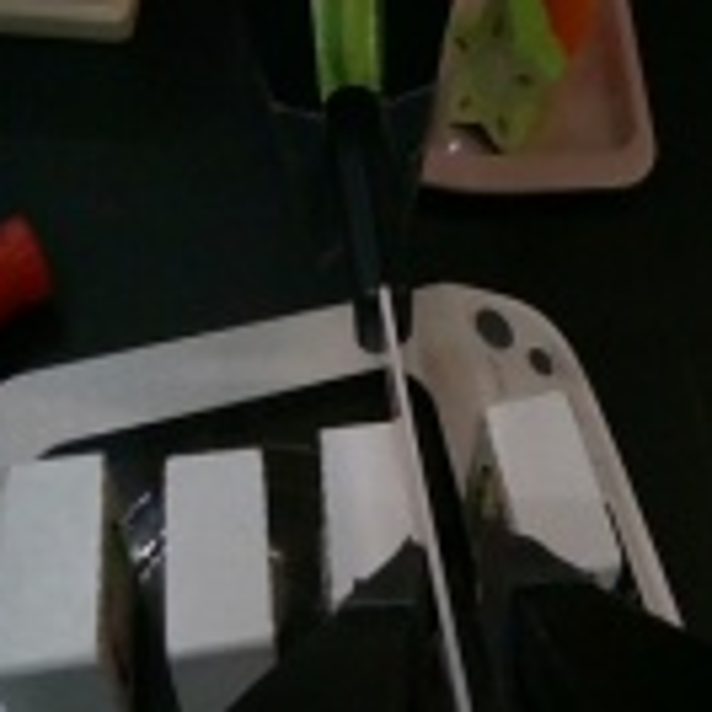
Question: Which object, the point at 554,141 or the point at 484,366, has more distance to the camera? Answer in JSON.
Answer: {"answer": "point at 554,141"}

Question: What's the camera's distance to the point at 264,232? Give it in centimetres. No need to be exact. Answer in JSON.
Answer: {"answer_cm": 30}

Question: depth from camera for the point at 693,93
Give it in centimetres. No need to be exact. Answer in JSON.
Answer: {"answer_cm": 34}

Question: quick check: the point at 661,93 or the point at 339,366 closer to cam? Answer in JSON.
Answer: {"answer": "point at 339,366"}

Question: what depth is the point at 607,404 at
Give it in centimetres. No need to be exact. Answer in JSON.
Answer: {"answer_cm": 26}

